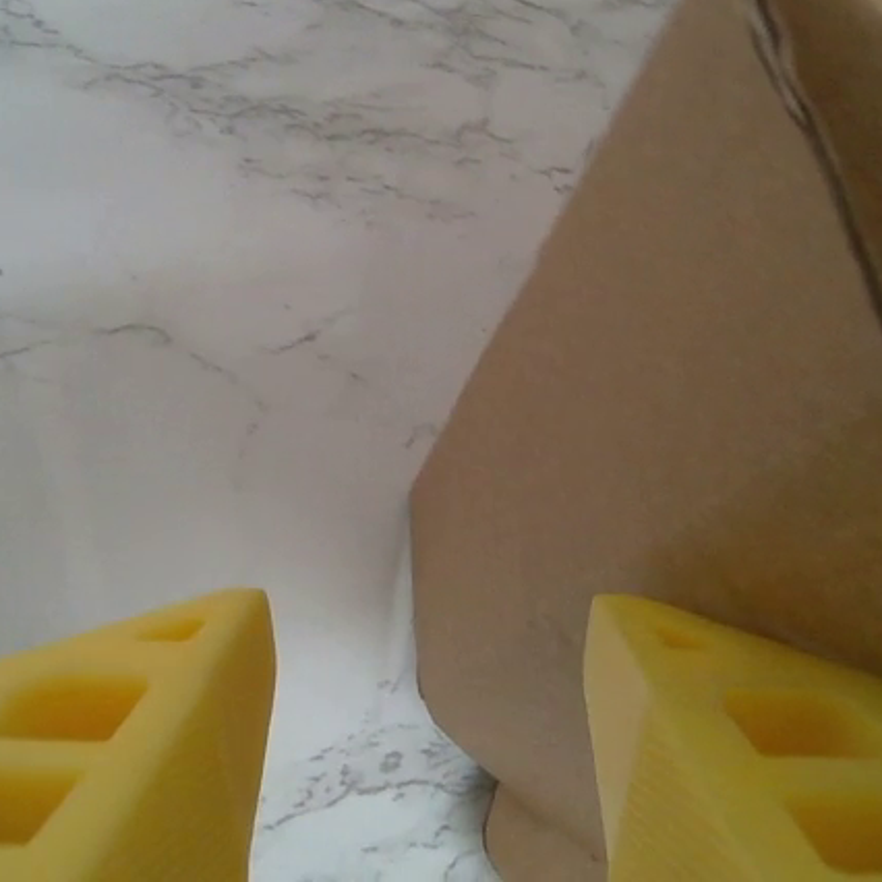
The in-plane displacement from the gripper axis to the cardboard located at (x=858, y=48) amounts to 1.5 in to the right and 2.5 in up.
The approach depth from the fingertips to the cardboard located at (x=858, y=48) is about 0.3 in.
